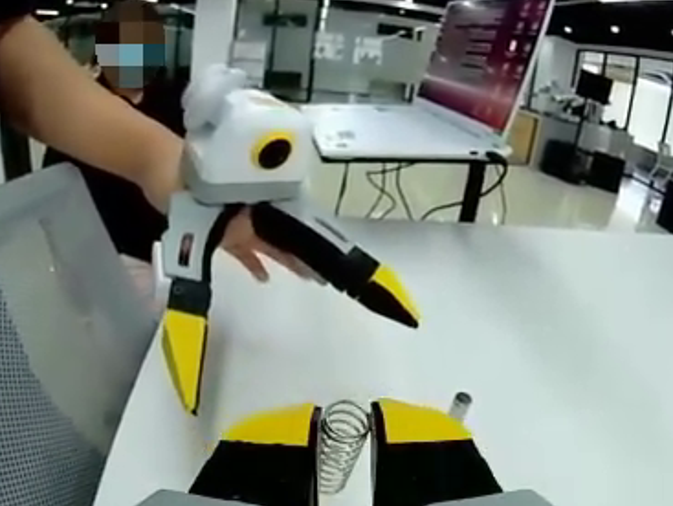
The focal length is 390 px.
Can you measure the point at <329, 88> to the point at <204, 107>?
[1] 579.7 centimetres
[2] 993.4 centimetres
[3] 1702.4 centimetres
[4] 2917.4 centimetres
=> 1
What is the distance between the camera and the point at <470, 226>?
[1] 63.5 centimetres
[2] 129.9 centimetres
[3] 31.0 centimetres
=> 1
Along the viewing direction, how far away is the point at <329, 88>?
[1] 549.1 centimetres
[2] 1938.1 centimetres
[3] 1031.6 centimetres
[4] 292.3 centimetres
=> 1
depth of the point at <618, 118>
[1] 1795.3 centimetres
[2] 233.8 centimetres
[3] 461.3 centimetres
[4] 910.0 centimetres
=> 3
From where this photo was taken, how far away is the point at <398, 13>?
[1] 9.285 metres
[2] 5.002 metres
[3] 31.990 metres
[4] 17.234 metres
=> 2
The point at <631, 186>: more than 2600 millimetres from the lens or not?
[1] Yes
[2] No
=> 1
